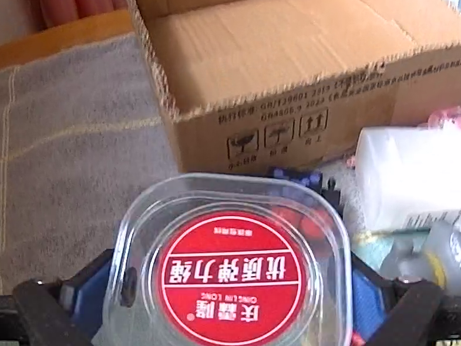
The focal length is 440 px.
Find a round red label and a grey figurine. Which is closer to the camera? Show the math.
Round red label: pixel (232, 274), depth ~ 12.6 cm
Grey figurine: pixel (454, 258), depth ~ 20.8 cm
Compare the depths: 12.6 < 20.8
Closer: round red label
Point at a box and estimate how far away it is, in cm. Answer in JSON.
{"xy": [278, 49], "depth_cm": 38.5}
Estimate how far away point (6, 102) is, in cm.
38.4
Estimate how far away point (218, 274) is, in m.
0.127
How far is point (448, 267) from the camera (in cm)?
20.8
